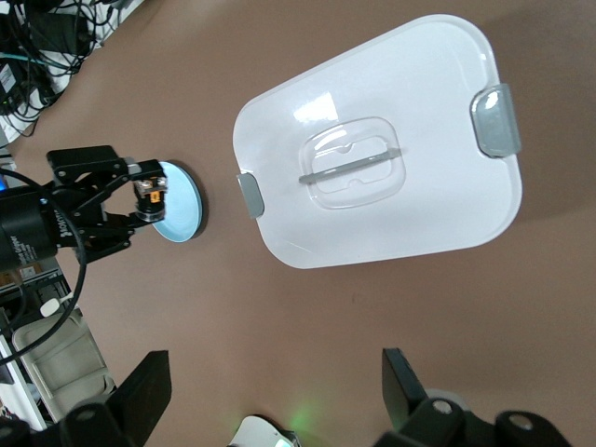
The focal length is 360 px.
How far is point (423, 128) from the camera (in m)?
0.38
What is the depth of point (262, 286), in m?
0.77
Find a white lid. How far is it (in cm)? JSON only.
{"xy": [365, 168], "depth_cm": 42.0}
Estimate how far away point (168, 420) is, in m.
1.16
